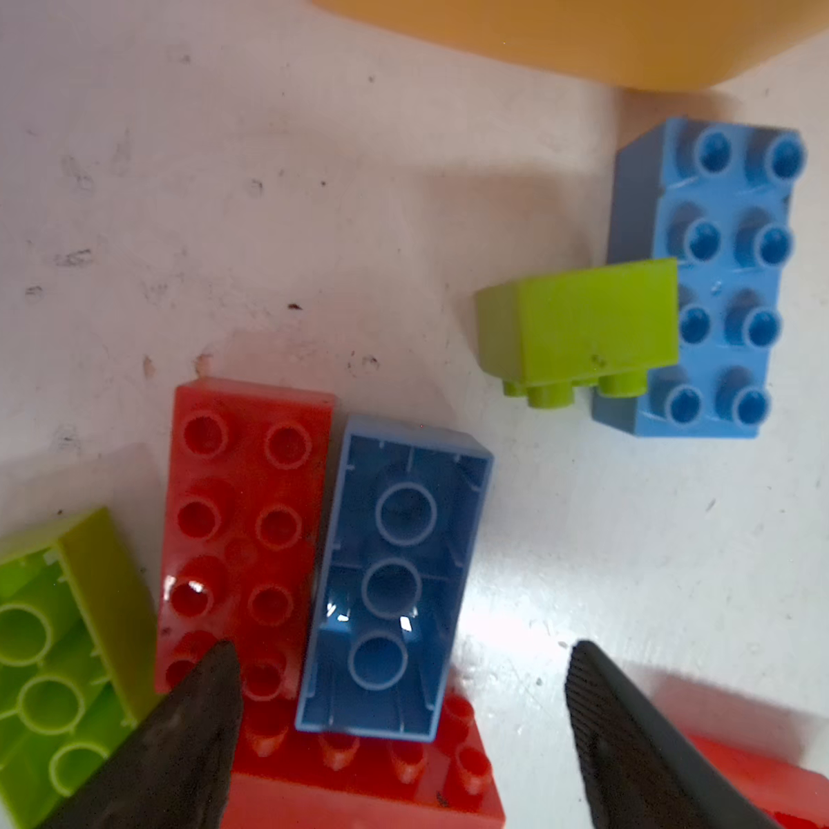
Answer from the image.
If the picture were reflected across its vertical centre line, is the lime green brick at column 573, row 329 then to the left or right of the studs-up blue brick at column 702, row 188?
right

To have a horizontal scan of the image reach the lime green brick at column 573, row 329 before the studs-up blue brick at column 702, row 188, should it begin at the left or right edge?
left

